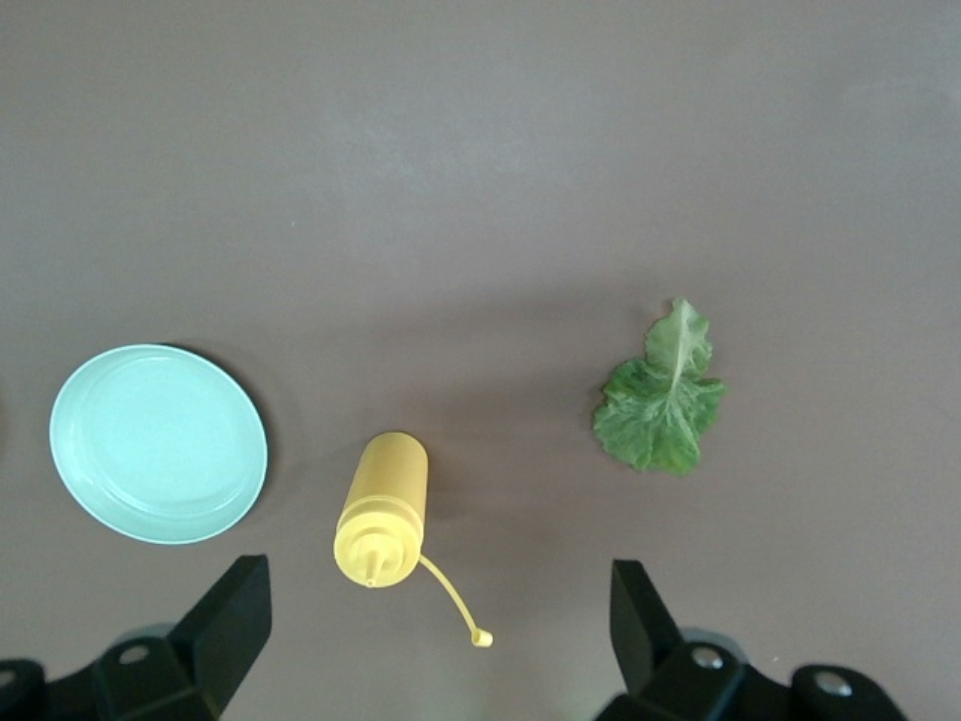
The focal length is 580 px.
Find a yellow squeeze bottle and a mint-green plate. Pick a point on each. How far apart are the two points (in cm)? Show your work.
Yellow squeeze bottle: pixel (379, 539), depth ≈ 40.3 cm
Mint-green plate: pixel (158, 439), depth ≈ 55.5 cm
Offset across the image ≈ 24.5 cm
Depth offset = 55.5 - 40.3 = 15.2 cm
Straight-line distance = √(offset across the image² + depth offset²) = √(24.5² + 15.2²) = 28.8 cm
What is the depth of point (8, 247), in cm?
51.7
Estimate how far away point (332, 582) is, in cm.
60.5
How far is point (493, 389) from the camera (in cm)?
56.0
